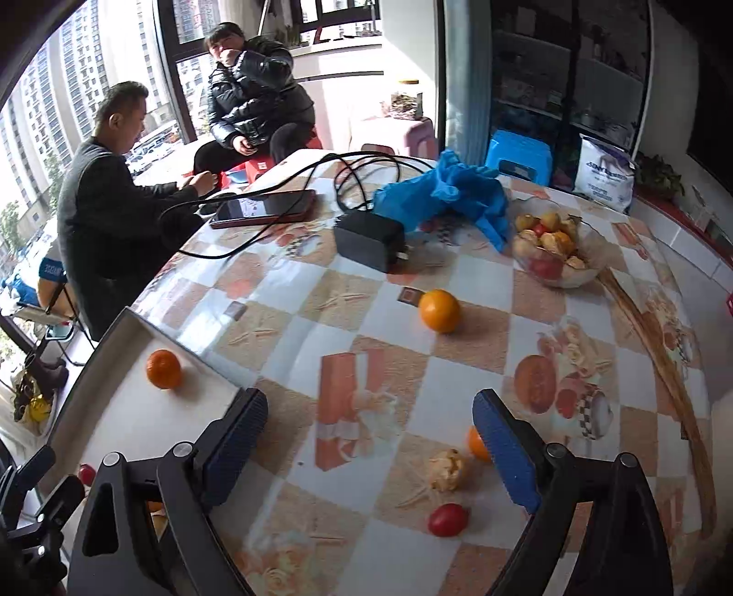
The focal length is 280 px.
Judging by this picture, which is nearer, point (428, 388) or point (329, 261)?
point (428, 388)

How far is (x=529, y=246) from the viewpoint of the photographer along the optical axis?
0.236 m

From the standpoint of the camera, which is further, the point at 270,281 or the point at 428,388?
the point at 270,281

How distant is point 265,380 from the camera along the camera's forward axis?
0.213 m

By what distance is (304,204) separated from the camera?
356 mm

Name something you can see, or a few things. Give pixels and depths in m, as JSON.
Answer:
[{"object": "lone orange", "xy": [439, 310], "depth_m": 0.213}, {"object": "phone", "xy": [266, 209], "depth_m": 0.362}, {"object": "peeled fruit", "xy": [447, 468], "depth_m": 0.143}, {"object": "red tomato", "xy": [448, 519], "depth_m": 0.127}, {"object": "blue bag", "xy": [447, 195], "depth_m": 0.269}, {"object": "patterned tablecloth", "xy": [367, 321], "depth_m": 0.243}]

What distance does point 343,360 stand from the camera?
22.1cm

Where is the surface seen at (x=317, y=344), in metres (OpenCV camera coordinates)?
(-0.043, 0.026, 0.231)

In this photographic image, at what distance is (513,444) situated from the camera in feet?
0.241

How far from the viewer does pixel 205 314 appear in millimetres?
263

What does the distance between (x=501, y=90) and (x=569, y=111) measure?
0.399 metres

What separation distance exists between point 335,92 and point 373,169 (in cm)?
130.1

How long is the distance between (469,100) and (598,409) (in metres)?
1.347

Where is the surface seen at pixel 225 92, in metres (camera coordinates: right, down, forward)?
(-0.636, -0.972, 0.840)

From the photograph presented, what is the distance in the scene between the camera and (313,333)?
0.781ft

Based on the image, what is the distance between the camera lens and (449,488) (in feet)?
0.450

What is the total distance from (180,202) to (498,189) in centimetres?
82.3

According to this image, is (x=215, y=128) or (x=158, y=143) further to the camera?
(x=158, y=143)
